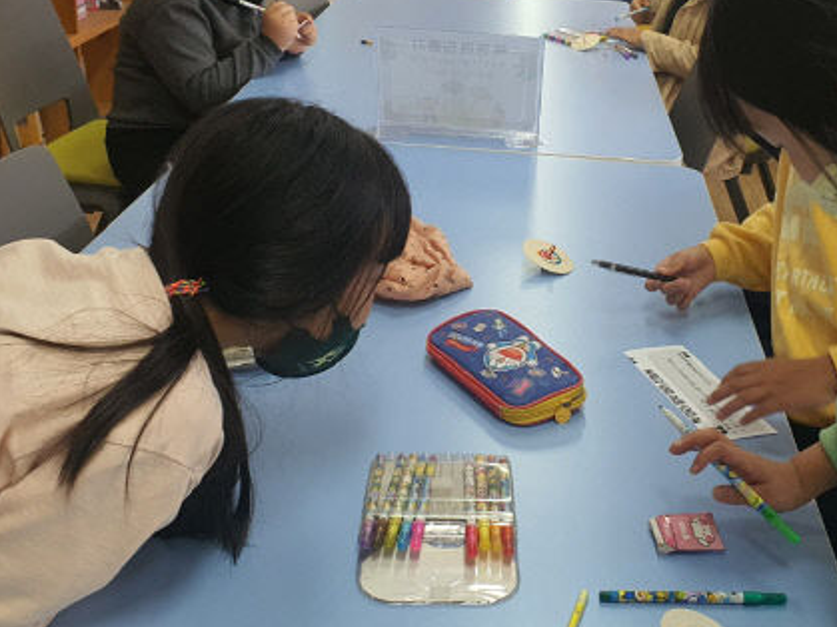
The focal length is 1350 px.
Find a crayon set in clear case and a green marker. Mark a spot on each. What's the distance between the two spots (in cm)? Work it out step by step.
Crayon set in clear case: at (438, 530), depth: about 114.4 cm
Green marker: at (696, 598), depth: about 109.6 cm
Offset in the image plane: about 21.8 cm
Depth offset = 114.4 - 109.6 = 4.8 cm
Total distance = sqrt(offset in the image plane^2 + depth offset^2) = sqrt(21.8^2 + 4.8^2) = 22.3 cm
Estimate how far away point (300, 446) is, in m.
1.257
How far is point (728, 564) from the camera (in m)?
1.146
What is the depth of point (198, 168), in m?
1.082
